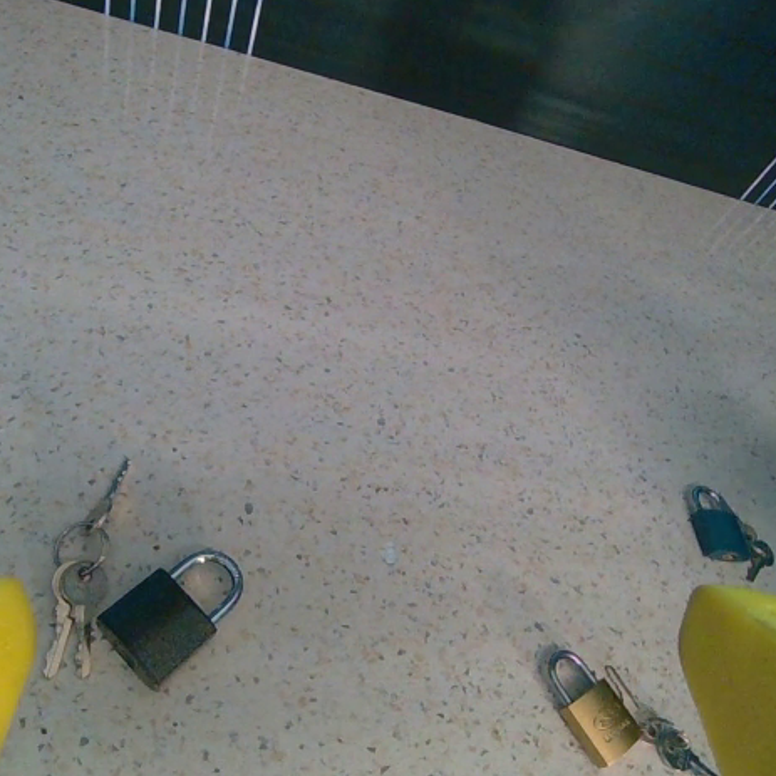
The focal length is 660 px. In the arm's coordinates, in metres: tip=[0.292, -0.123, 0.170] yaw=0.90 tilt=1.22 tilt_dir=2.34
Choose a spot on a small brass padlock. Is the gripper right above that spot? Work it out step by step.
Small brass padlock: pixel (597, 716)
Spot straight below the gripper: below the image
Error right in the image ≈ 0.154 m
Error up in the image ≈ 0.035 m
Image right, in the arm's axes = (cos(yaw), sin(yaw)) = (cos(0.90), sin(0.90)) = (0.622, 0.783)
Image up, in the arm's axes = (-sin(yaw), cos(yaw)) = (-0.783, 0.622)
Move = error right * image right + error up * image up = 0.154 * (0.622, 0.783) + 0.035 * (-0.783, 0.622) = (0.068, 0.142) m
Goal = tip + move = (0.292, -0.123) + (0.068, 0.142) = (0.360, 0.019) m
Length of the move = sqrt(0.068^2 + 0.142^2) = 0.157 m
Lined up (within 0.02 m)? 0.157 >= 0.02, so no
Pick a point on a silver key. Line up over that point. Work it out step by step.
Silver key: pixel (82, 582)
Spot straight below the gripper: below the image
Error right in the image ≈ -0.050 m
Error up in the image ≈ 0.064 m
Image right, in the arm's axes = (cos(yaw), sin(yaw)) = (cos(0.90), sin(0.90)) = (0.622, 0.783)
Image up, in the arm's axes = (-sin(yaw), cos(yaw)) = (-0.783, 0.622)
Move = error right * image right + error up * image up = -0.050 * (0.622, 0.783) + 0.064 * (-0.783, 0.622) = (-0.081, 0.001) m
Goal = tip + move = (0.292, -0.123) + (-0.081, 0.001) = (0.211, -0.122) m
Length of the move = sqrt((-0.081)^2 + 0.001^2) = 0.081 m
Lined up before moving (within 0.02 m)? 0.081 >= 0.02, so no
